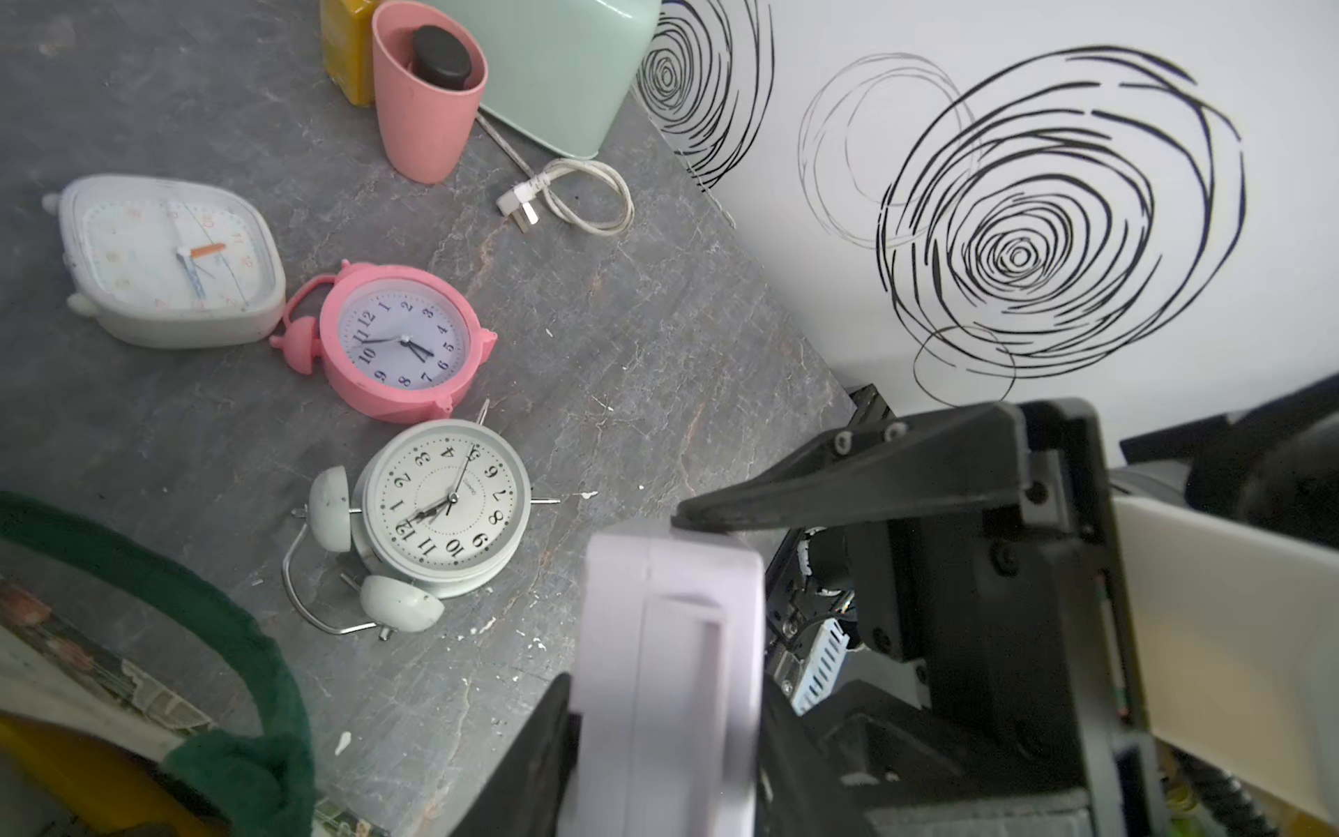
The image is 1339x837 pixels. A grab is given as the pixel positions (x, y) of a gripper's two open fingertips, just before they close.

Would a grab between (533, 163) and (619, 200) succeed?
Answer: Yes

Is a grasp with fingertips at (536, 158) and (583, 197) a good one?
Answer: No

